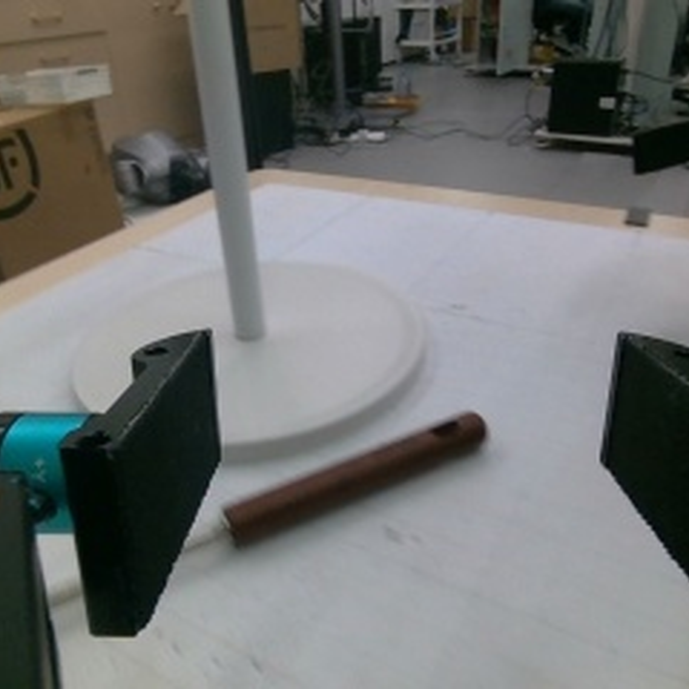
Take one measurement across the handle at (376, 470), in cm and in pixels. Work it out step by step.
Real span ≈ 12.0 cm
Opposite edges: (231, 527), (482, 429)
Span in pixels = √((482 − 231)² + (527 − 429)²) = 269 px
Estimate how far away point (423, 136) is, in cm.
335.6
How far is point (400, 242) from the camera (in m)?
0.52
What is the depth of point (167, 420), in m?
0.09
